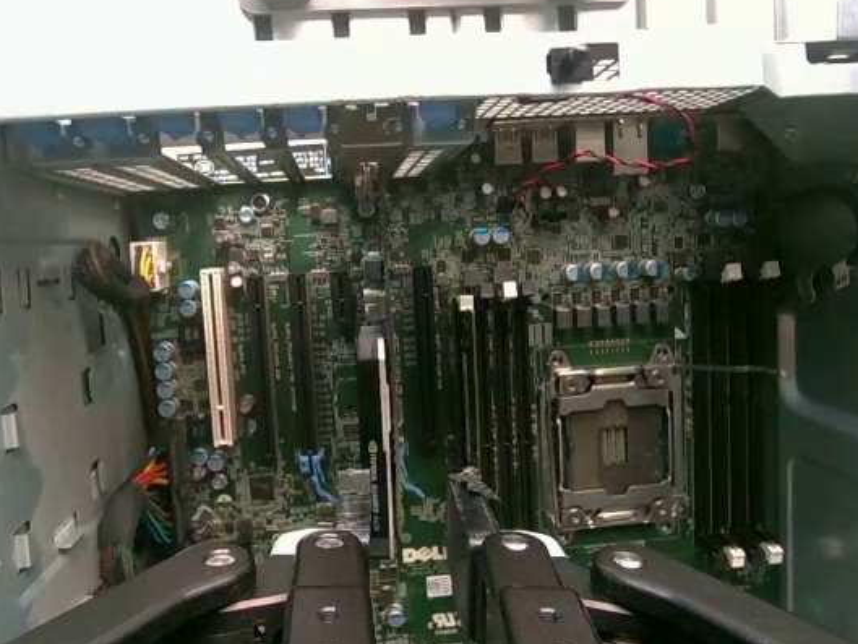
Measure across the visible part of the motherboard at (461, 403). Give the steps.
Physical span ≈ 28.2 cm
Edges: (185, 442), (728, 366)
Span in pixels = √((728 − 185)² + (442 − 366)²) = 548 px
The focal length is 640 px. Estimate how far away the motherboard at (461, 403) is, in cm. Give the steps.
Depth = focal length × physical span ÷ span in pixels = 640 × 28.2 ÷ 548 = 32.9 cm
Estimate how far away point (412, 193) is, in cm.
31.8
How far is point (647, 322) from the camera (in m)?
0.323
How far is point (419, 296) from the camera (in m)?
0.316
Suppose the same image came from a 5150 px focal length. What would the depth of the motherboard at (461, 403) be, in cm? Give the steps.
Depth = focal length × physical span ÷ span in pixels = 5150 × 28.2 ÷ 548 = 265.0 cm
